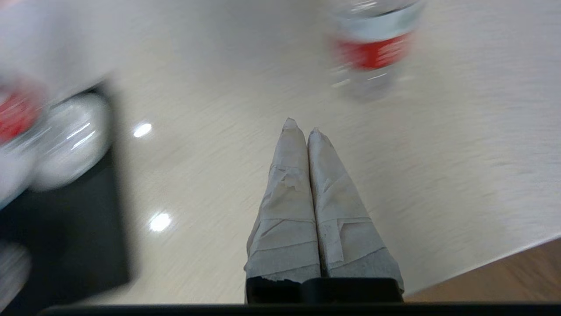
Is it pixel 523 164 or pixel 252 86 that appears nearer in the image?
pixel 523 164

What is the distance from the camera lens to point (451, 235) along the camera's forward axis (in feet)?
0.77

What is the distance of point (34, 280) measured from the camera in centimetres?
28.6

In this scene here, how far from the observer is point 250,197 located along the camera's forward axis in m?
0.28

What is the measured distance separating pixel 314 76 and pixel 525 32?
20.6 cm

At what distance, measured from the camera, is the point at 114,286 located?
27.1cm

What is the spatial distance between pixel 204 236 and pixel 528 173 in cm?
29.0

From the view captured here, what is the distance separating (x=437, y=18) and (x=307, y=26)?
14.0 cm

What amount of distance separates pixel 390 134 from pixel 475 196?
8.8 centimetres

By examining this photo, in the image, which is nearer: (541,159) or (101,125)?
(541,159)

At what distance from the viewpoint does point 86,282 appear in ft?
0.91

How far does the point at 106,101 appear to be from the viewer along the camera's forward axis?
35.4 centimetres

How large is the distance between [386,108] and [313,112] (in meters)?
0.07

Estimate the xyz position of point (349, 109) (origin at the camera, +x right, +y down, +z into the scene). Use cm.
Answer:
(6.9, -5.0, 28.8)

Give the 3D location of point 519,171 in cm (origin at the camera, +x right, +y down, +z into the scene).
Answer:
(20.0, 1.1, 23.7)

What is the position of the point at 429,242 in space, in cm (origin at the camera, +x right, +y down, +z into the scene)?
(12.2, 7.0, 23.5)

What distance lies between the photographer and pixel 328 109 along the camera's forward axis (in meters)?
0.29

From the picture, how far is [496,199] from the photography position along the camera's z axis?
23.4cm

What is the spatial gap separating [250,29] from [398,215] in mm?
271

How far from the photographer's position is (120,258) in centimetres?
28.0

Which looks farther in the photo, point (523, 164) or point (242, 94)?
point (242, 94)
